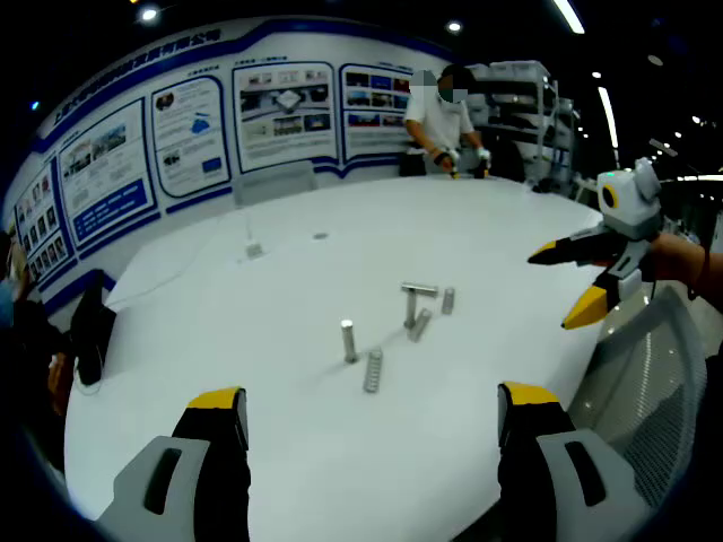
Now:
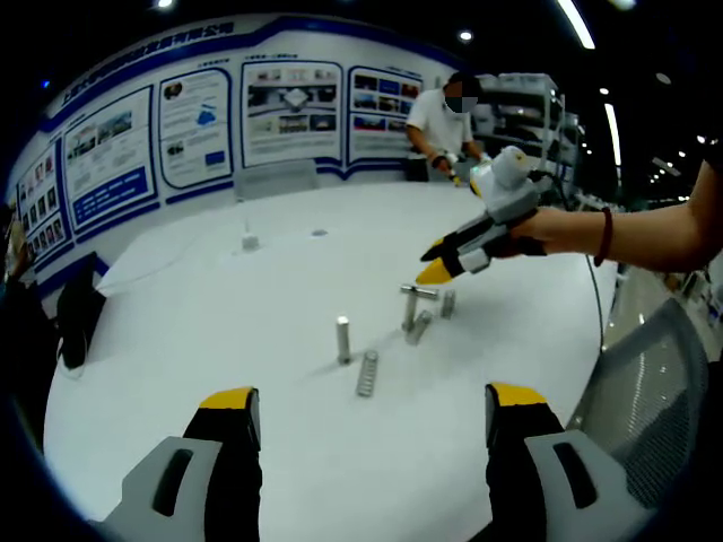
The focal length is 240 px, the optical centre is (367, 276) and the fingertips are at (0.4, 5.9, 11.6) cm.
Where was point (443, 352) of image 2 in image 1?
[445, 347]
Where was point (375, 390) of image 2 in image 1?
[381, 386]
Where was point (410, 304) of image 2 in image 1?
[411, 302]
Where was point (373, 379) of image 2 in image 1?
[378, 376]
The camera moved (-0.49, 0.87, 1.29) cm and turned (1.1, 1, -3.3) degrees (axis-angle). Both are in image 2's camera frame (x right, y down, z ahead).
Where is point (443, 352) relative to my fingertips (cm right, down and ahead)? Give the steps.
Same point in image 1: (445, 347)
Lens distortion: small
With the camera's turn undone = (445, 347) rotated by (-1.1, -1, 3.3) degrees = (437, 356)
Parallax in x = 437 - 443 = -6 px, too small to triangulate
Depth ≈ 26.3 cm
Right of the camera ≈ 9.0 cm
Down from the camera ≈ 9.0 cm
Offset = (right, down, depth) - fingertips = (9.0, 9.0, 26.3) - (0.4, 5.9, 11.6) = (8.6, 3.1, 14.7) cm
Would closing now pinch that exact spot? no
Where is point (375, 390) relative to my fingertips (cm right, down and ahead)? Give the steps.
Same point in image 1: (381, 386)
Lens distortion: small
With the camera's turn undone = (381, 386) rotated by (-1.1, -1, 3.3) degrees = (370, 392)
Parallax in x = 370 - 375 = -5 px, too small to triangulate
Depth ≈ 22.2 cm
Right of the camera ≈ 0.8 cm
Down from the camera ≈ 11.4 cm
Offset = (right, down, depth) - fingertips = (0.8, 11.4, 22.2) - (0.4, 5.9, 11.6) = (0.4, 5.5, 10.6) cm
Would closing now pinch that exact spot? no
